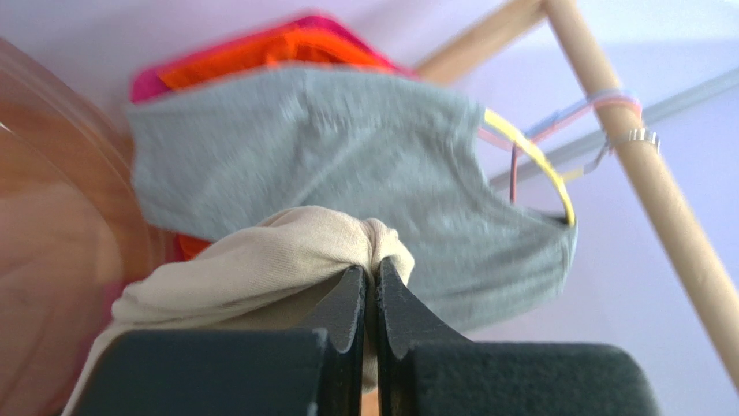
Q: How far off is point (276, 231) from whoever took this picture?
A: Approximately 0.129 metres
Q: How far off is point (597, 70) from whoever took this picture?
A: Approximately 0.352 metres
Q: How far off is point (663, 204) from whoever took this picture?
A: Approximately 0.307 metres
